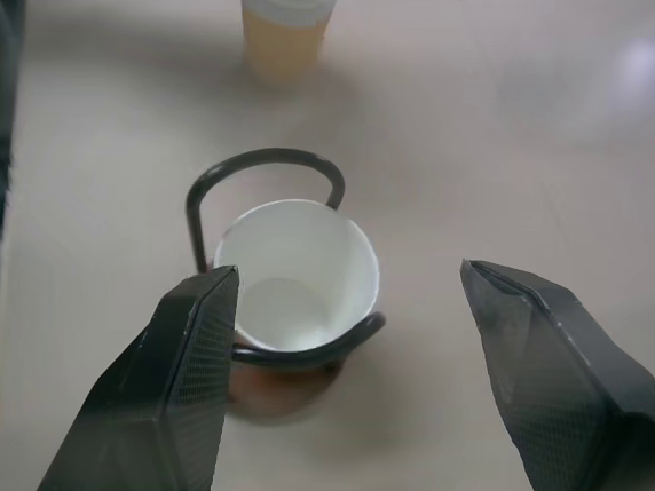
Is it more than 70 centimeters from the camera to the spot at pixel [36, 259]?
No
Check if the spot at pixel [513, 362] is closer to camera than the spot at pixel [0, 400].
Yes
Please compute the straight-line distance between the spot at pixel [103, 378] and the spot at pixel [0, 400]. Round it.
23 centimeters
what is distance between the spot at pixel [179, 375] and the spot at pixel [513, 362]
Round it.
6 centimeters
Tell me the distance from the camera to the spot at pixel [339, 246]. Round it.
23 centimeters
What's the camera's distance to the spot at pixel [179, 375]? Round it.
6 centimeters
